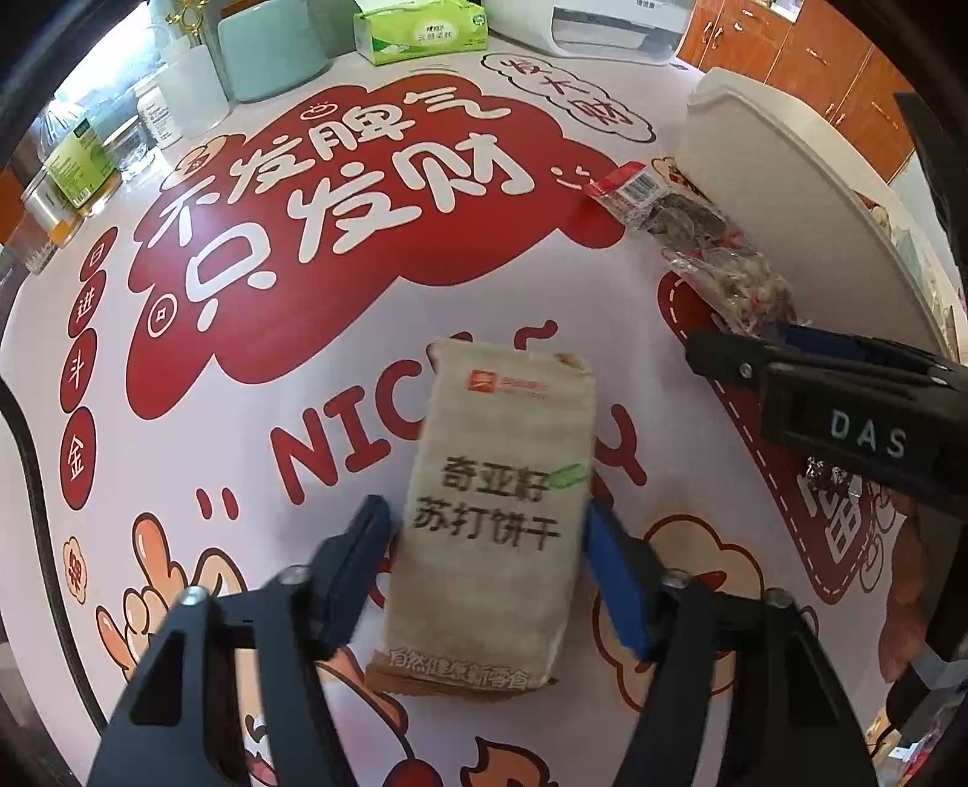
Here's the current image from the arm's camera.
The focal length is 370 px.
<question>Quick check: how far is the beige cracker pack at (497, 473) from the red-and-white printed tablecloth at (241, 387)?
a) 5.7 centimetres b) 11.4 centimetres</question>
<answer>b) 11.4 centimetres</answer>
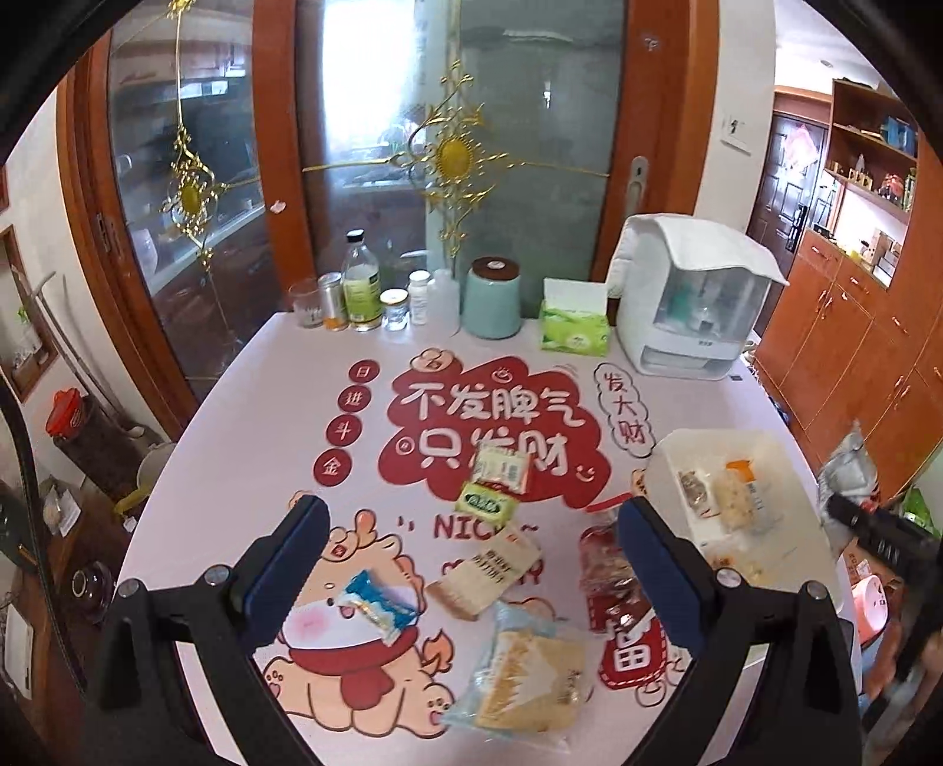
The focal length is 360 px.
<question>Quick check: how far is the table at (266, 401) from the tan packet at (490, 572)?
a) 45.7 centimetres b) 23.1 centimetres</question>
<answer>a) 45.7 centimetres</answer>
